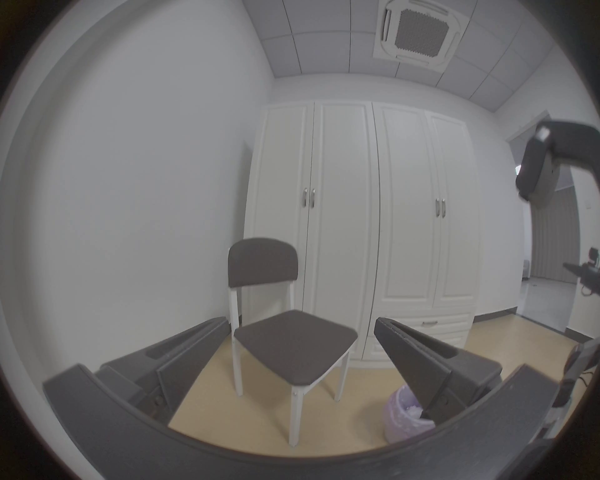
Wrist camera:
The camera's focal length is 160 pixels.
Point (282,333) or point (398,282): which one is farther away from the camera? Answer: In terms of distance to the camera, between point (282,333) and point (398,282) the larger belongs to point (398,282).
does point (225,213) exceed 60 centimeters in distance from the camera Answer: Yes.
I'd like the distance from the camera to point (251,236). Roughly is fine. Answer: The distance from the camera to point (251,236) comes out to 97 centimeters.
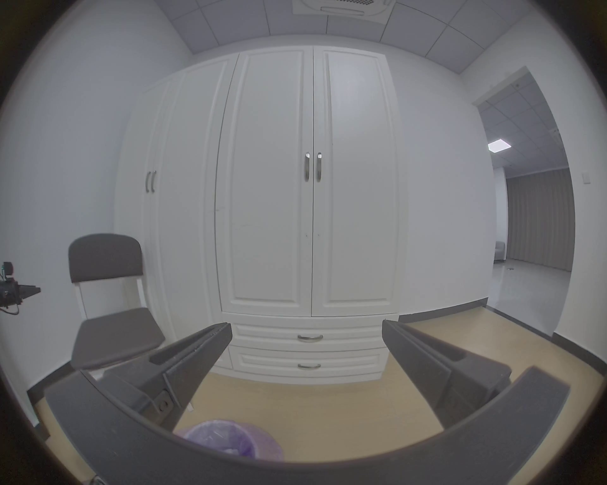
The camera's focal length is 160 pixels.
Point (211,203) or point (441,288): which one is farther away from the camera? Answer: In terms of distance to the camera, between point (211,203) and point (441,288) the larger belongs to point (441,288).
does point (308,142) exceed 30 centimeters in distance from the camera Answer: Yes.
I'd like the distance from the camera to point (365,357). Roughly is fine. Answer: The distance from the camera to point (365,357) comes out to 66 centimeters.
